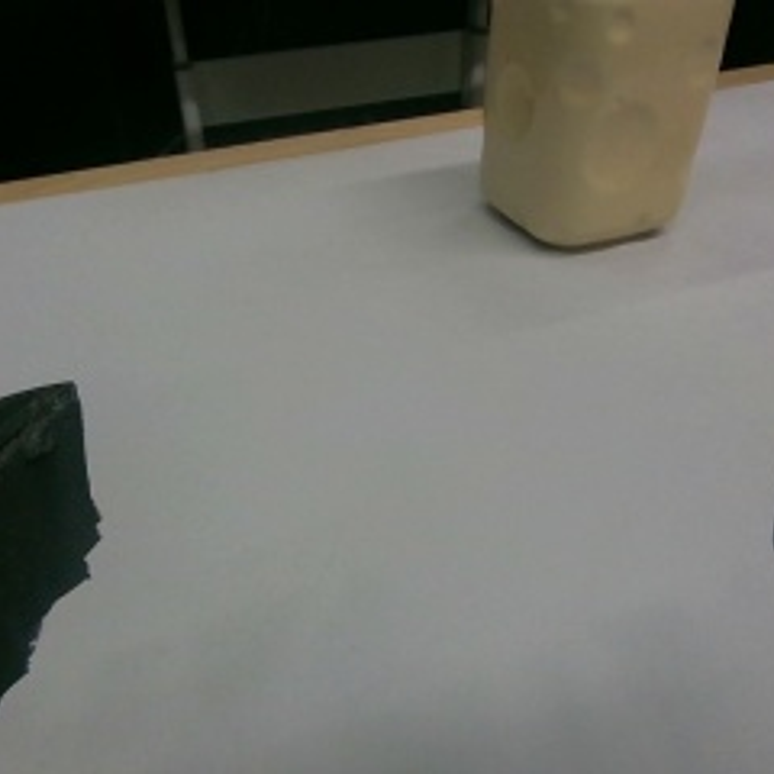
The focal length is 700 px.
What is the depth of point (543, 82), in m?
0.296
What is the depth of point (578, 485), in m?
0.213
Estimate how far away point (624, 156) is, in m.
0.303
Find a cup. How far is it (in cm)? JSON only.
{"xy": [598, 114], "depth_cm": 28.8}
